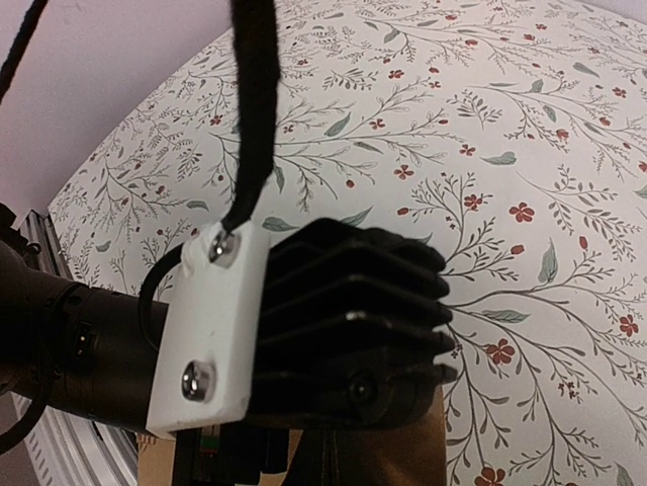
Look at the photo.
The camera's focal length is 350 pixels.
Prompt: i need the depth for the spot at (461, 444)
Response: It's about 6.0 inches away.

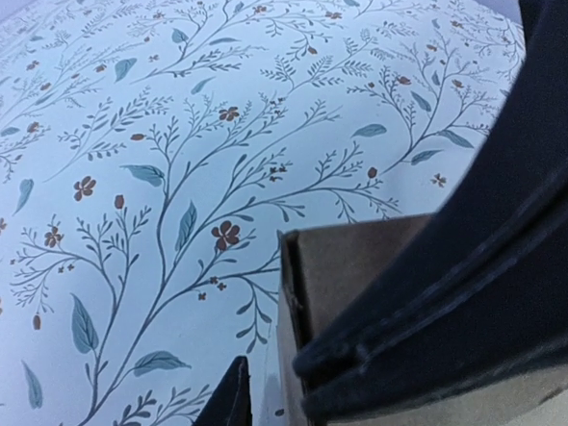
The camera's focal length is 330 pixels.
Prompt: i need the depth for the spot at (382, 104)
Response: It's about 8.7 inches away.

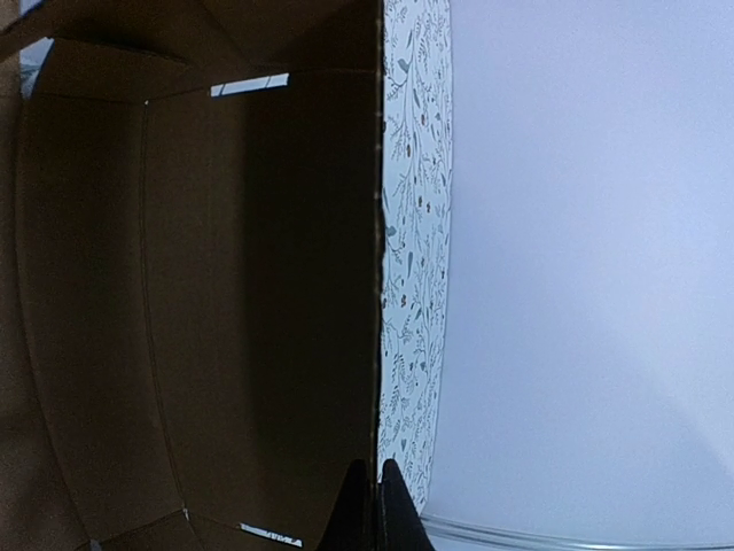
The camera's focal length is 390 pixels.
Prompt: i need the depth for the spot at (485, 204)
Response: It's about 24.6 inches away.

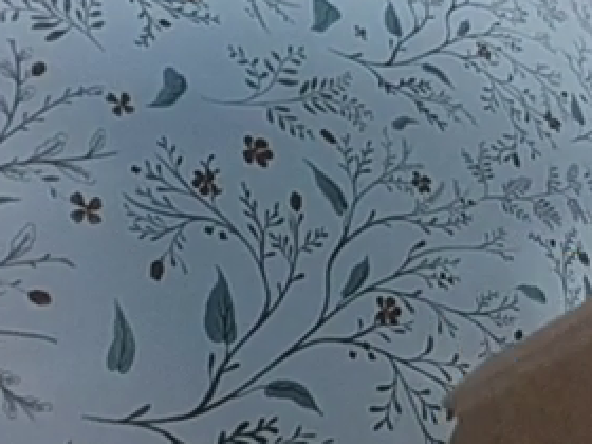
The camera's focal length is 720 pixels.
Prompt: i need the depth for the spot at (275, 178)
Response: It's about 13.1 inches away.

